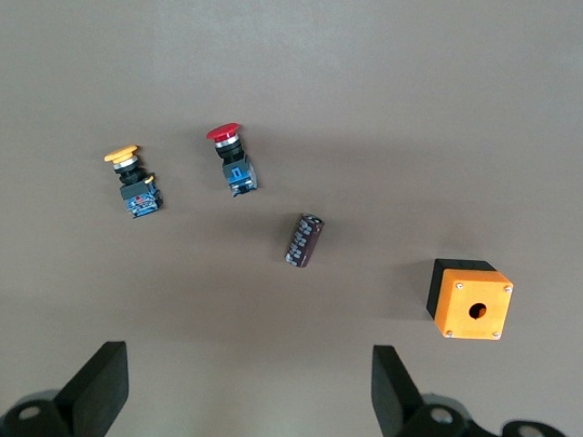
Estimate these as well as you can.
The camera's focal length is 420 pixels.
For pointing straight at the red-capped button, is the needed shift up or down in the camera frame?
up
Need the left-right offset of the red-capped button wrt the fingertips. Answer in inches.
left 1.9 inches
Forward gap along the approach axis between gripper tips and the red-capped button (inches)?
12.2 inches
